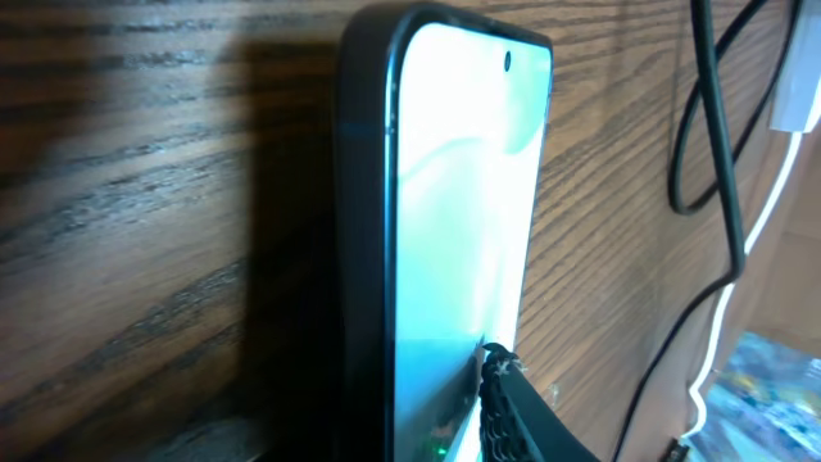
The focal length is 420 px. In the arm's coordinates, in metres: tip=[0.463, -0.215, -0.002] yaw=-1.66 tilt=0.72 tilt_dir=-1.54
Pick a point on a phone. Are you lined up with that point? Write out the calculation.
Phone: at (445, 71)
Going straight down, the gripper lands at: (407, 379)
Gap right in the picture ≈ -0.002 m
Gap up in the picture ≈ 0.066 m
Picture right, in the arm's axes = (cos(yaw), sin(yaw)) = (cos(-1.66), sin(-1.66)) = (-0.089, -0.996)
Picture up, in the arm's axes = (-sin(yaw), cos(yaw)) = (0.996, -0.089)
Move = gap right · picture right + gap up · picture up = -0.002 · (-0.089, -0.996) + 0.066 · (0.996, -0.089) = (0.066, -0.004) m
Goal = tip + move = (0.463, -0.215) + (0.066, -0.004) = (0.529, -0.219) m
Distance to move = √(0.066² + (-0.004)²) = 0.066 m
Lined up (within 0.02 m)? 0.066 ≥ 0.02, so no
